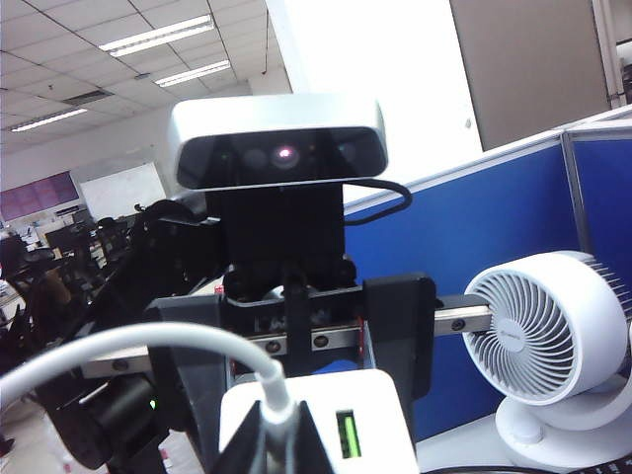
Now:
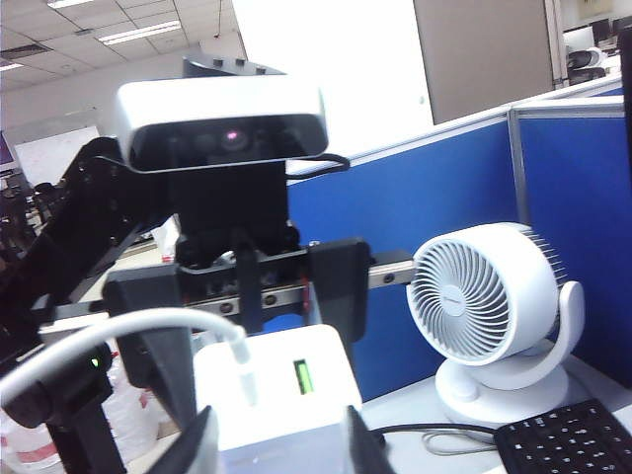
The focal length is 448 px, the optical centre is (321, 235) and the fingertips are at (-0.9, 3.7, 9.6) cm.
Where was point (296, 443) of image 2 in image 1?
out of view
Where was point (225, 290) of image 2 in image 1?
[273, 328]
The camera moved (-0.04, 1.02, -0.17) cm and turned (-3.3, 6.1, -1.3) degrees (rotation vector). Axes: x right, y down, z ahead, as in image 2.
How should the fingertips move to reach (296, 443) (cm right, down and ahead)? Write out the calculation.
Match in image 1: out of view, so can't triangulate
Depth: about 11.3 cm
Right of the camera = (x - centre x) * depth / focal length = (296 - 321) * 11.3 / 448 = -0.6 cm
Down from the camera = (y - centre y) * depth / focal length = (443 - 235) * 11.3 / 448 = 5.2 cm
Offset = (right, down, depth) - fingertips = (-0.6, 5.2, 11.3) - (-0.9, 3.7, 9.6) = (0.3, 1.5, 1.7) cm
Between the fingers? no
